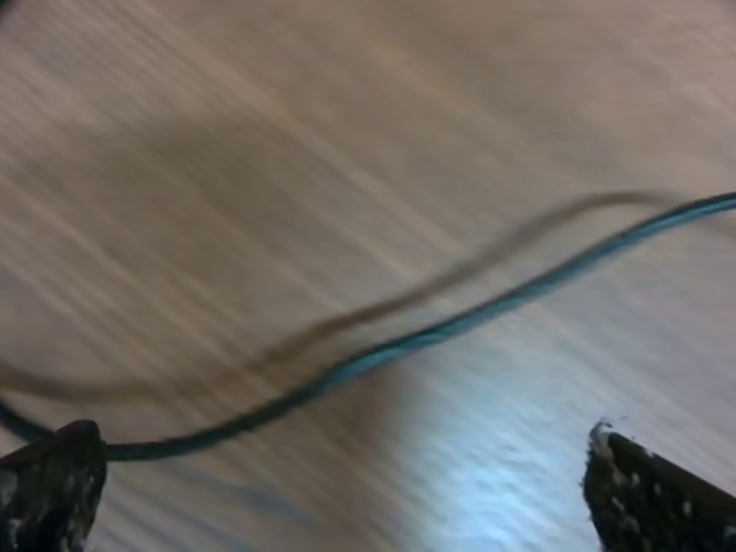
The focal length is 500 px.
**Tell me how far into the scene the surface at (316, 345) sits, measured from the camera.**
0.158 metres.

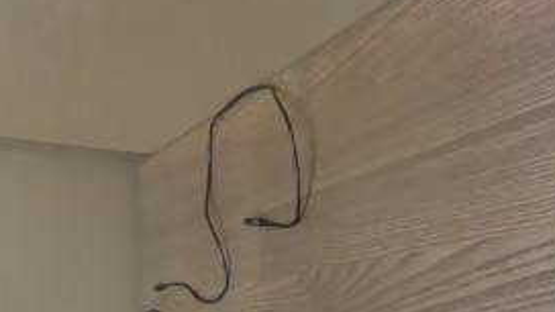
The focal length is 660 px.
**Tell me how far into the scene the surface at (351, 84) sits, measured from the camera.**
0.744 metres.

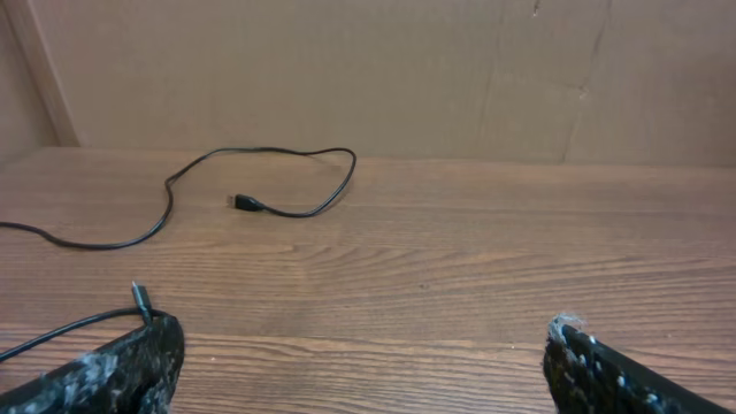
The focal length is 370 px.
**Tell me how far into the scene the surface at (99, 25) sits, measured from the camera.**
0.537 metres.

